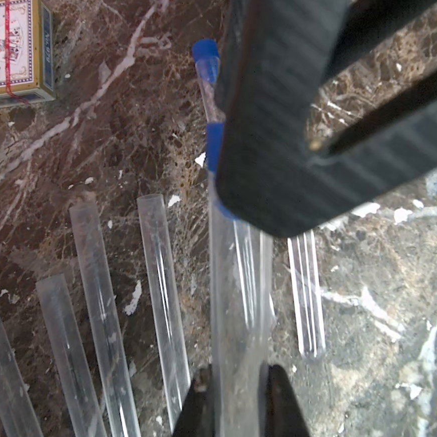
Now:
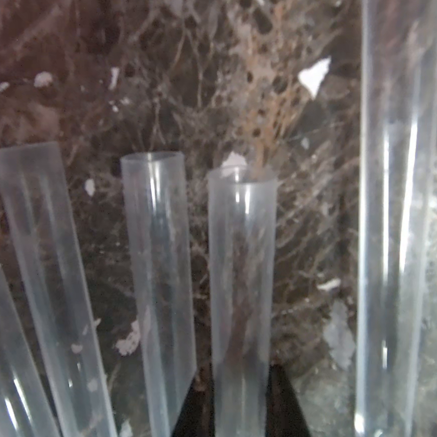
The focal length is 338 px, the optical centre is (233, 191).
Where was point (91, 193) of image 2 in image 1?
[110, 227]
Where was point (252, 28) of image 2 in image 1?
[174, 146]
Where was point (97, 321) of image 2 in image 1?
[114, 296]
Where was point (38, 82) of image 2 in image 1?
[87, 181]
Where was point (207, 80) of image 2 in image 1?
[159, 168]
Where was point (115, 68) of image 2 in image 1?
[121, 170]
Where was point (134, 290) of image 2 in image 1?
[133, 273]
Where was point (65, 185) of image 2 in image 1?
[99, 225]
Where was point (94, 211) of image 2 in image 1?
[112, 236]
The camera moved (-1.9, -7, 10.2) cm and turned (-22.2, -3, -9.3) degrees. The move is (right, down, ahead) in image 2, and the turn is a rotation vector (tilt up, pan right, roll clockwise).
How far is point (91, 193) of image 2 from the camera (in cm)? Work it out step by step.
Match in image 1: (110, 227)
Lens distortion: small
With the camera's turn undone = (110, 227) rotated by (22.2, 3, 9.3) degrees = (131, 74)
Parallax in y = 74 - 193 = -119 px
Pixels from centre = 74 - 191 = -117 px
Depth = (focal length × move down - pixels from centre × move ahead) / parallax = (338 × (-7) - (-117) × 10.2) / (-119) = (-2366 - (-1193.4)) / (-119) = -1172.6 / (-119) = 9.9 cm
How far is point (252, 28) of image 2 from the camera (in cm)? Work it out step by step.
Match in image 1: (174, 146)
Lens distortion: small, but non-square pixels can throw off triangulation
Depth ≈ 8.0 cm
